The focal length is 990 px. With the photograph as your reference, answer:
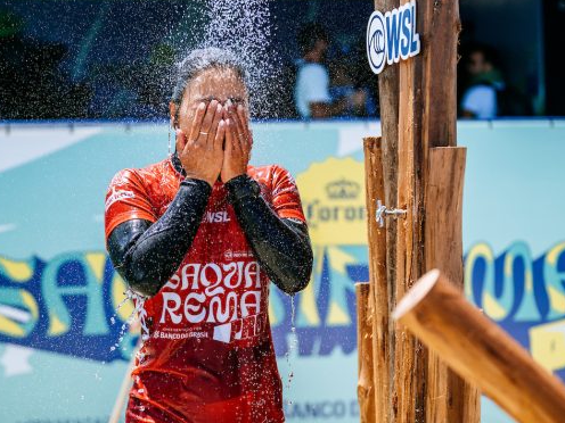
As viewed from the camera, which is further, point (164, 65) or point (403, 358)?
point (164, 65)

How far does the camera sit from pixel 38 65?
9.76 metres

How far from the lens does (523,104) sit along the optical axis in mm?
9999

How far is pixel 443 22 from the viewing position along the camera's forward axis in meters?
2.85

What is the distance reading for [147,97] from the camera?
192 inches

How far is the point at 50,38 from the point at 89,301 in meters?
5.67

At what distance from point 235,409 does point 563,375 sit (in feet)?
10.4

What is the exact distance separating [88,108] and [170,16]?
1.25 m

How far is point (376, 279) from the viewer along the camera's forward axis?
3268 mm

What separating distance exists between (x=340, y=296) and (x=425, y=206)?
243cm

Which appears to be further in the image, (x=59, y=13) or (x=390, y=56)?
(x=59, y=13)

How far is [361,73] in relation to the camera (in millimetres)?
8037

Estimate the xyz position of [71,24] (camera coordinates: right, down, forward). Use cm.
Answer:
(-246, -218, 1150)

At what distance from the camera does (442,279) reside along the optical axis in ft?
4.93

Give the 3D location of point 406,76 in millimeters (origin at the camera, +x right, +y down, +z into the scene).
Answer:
(370, -404, 2954)

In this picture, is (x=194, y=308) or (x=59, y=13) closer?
(x=194, y=308)

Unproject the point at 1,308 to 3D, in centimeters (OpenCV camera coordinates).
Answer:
(-143, 50, 506)

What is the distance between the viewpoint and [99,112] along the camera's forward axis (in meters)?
8.57

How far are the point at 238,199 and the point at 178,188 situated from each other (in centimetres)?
25

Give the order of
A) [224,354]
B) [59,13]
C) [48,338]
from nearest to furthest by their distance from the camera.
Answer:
1. [224,354]
2. [48,338]
3. [59,13]

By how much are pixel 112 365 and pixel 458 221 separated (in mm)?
2732

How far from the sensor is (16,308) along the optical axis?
5064mm

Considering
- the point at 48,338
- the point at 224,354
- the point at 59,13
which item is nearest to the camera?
the point at 224,354
